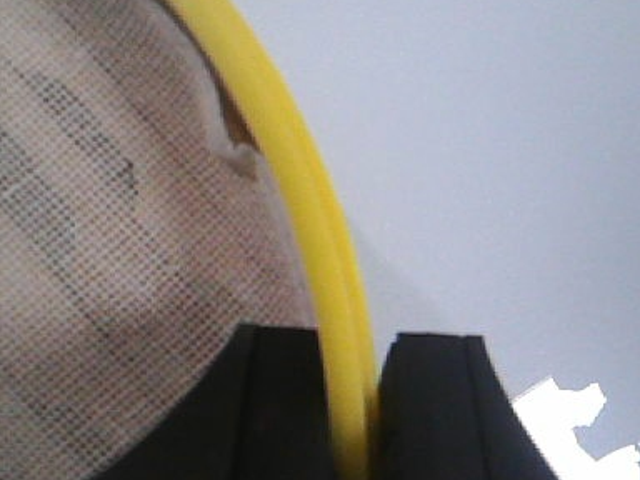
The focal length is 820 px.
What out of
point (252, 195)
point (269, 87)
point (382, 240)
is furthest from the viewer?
point (382, 240)

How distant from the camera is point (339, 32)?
0.844 feet

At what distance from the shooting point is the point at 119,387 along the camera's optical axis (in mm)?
157

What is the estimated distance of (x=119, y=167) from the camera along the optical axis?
160 millimetres

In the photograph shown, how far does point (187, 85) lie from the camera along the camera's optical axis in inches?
6.13

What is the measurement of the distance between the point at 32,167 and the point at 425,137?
0.434 ft

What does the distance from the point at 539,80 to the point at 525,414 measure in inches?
4.22

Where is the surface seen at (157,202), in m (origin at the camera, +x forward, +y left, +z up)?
(0.159, 0.031, 0.007)

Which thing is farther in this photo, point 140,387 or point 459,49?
point 459,49

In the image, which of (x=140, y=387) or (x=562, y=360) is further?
(x=562, y=360)

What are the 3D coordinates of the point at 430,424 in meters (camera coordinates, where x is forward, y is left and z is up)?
(0.093, -0.013, -0.021)

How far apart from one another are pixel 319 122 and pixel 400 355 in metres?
0.154

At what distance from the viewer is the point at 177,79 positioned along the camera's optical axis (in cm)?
15.6

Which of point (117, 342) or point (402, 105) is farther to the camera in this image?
point (402, 105)

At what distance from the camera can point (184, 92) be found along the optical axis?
0.156 metres

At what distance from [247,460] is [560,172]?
0.200m

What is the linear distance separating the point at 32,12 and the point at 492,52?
0.154 m

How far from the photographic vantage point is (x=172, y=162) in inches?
6.26

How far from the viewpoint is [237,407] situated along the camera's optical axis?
9.4 centimetres

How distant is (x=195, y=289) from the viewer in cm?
15.8

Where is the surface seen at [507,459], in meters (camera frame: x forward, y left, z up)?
(0.087, -0.020, -0.023)

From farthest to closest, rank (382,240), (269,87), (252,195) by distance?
(382,240) → (252,195) → (269,87)

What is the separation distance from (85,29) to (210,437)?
0.100 metres
